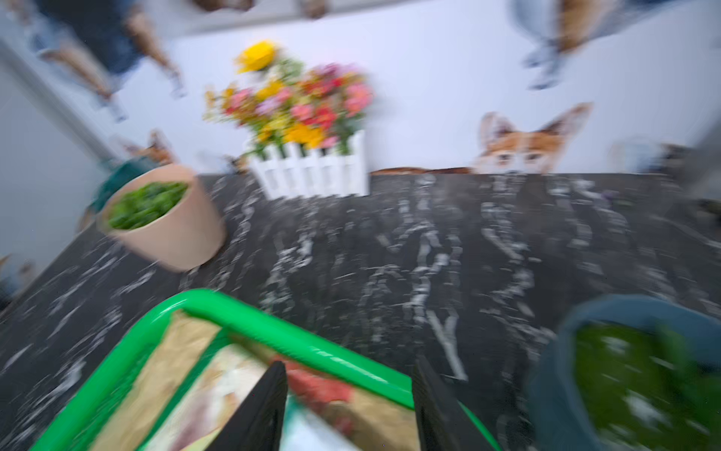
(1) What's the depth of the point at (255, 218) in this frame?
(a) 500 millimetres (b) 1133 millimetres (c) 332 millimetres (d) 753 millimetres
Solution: a
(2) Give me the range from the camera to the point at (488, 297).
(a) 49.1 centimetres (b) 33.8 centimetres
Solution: b
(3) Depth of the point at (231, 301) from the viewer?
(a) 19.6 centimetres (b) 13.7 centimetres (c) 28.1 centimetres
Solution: c
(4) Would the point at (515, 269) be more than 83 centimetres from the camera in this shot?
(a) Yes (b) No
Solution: b
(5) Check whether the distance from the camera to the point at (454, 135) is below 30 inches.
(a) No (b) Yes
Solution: b
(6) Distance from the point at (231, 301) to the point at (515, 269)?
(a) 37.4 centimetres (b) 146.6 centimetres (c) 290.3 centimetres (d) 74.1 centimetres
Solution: a
